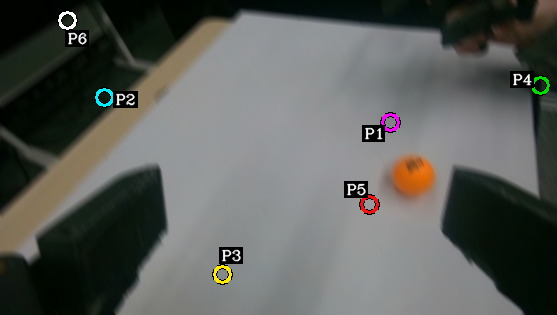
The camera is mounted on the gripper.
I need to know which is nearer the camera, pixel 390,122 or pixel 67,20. pixel 390,122
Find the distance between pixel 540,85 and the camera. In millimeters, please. about 395 millimeters
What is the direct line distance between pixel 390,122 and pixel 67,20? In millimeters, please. about 1867 millimeters
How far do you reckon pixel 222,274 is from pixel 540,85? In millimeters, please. about 487 millimeters
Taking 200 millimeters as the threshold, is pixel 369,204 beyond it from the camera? yes
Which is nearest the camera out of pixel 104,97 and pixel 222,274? pixel 222,274
